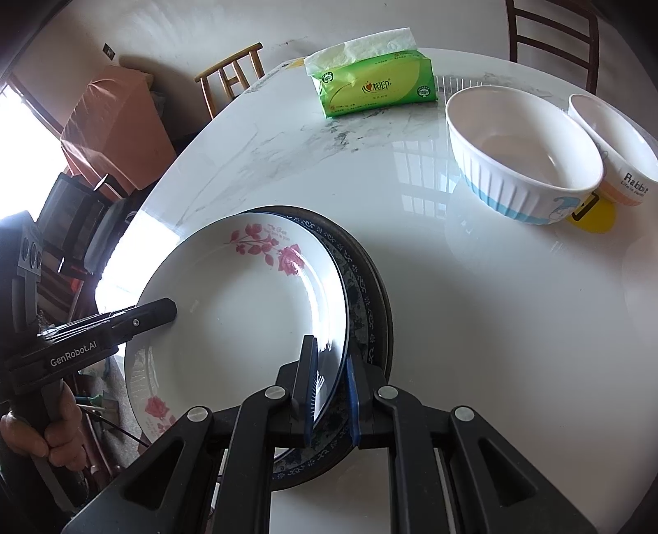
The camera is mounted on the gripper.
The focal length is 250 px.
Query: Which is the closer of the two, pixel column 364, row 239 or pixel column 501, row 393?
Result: pixel column 501, row 393
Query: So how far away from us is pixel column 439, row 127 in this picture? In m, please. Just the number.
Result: 0.202
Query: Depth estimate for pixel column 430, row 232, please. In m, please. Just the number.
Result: 0.163
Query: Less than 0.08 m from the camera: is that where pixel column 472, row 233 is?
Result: no
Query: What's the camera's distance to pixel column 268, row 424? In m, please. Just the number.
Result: 0.065
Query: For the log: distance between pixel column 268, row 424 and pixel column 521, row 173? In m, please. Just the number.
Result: 0.231
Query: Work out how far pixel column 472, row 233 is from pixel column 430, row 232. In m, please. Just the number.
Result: 0.030
